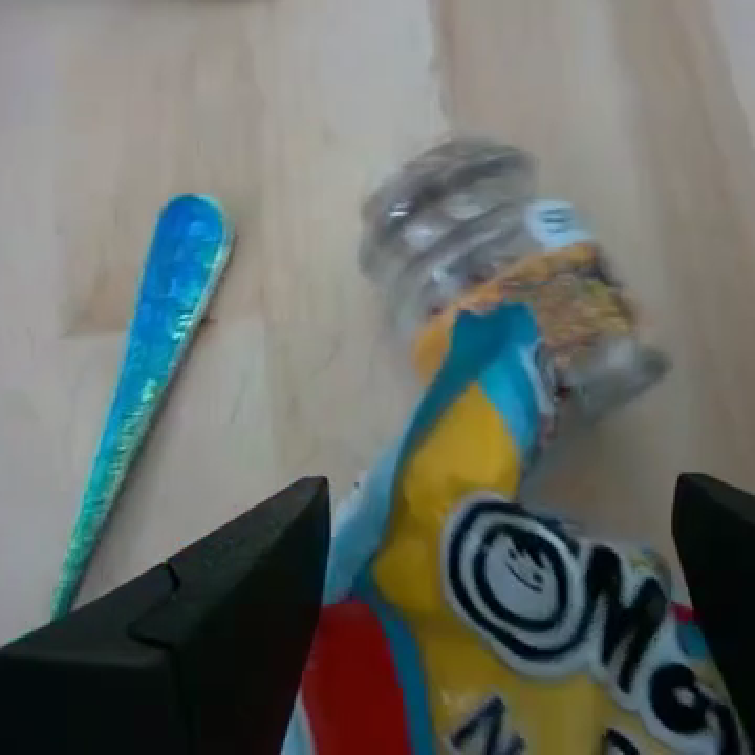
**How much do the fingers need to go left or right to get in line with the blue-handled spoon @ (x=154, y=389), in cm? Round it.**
7 centimeters left.

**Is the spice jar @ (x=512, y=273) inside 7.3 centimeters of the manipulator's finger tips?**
Yep.

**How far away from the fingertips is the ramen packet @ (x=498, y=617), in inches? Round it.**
1 inch.

